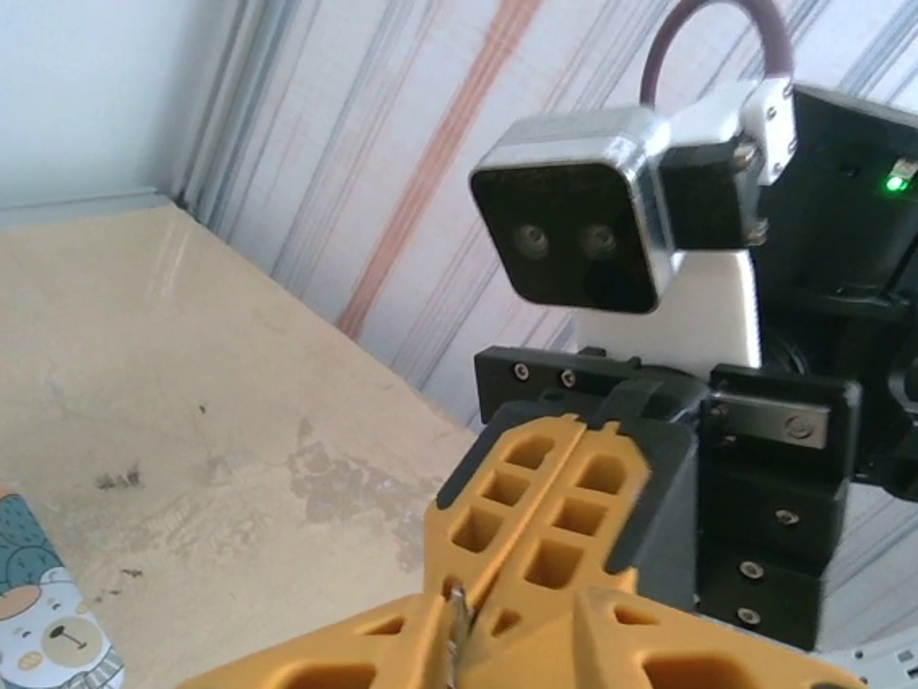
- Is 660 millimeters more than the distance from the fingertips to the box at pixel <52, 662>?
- yes
